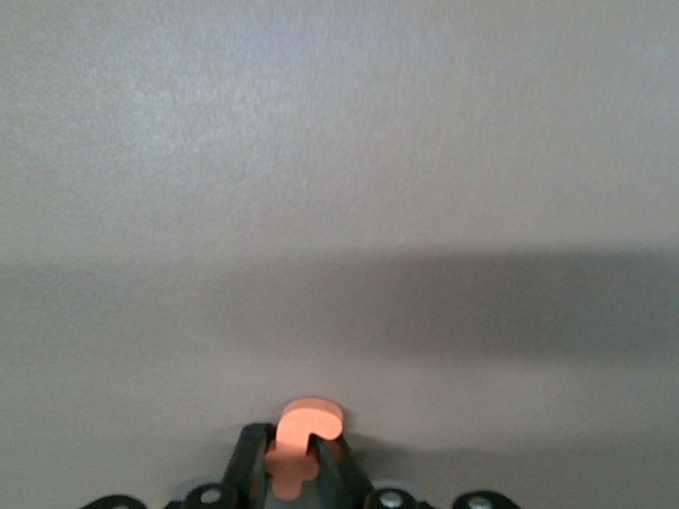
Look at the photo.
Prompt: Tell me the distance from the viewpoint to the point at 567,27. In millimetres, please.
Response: 134

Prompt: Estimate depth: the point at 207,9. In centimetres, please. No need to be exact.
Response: 14

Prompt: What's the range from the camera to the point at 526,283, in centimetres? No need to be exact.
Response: 14

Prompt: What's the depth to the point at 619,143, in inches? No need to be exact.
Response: 5

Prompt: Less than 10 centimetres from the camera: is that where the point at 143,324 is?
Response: no

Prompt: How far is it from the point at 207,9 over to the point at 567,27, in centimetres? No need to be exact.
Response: 10

